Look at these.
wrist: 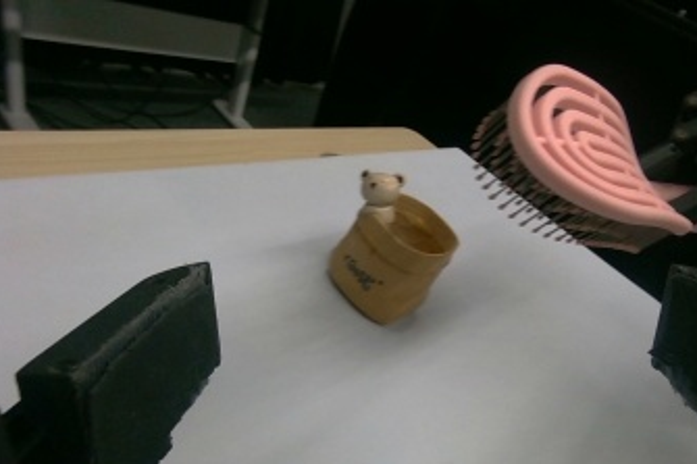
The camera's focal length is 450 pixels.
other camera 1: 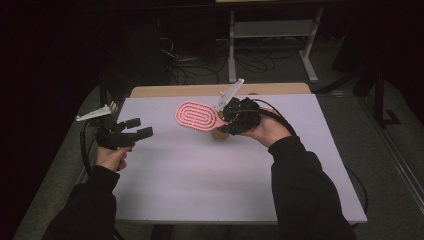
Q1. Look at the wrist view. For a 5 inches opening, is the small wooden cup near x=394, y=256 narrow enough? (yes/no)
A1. yes

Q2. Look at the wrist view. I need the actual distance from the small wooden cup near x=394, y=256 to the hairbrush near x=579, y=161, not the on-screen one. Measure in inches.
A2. 6.5 inches

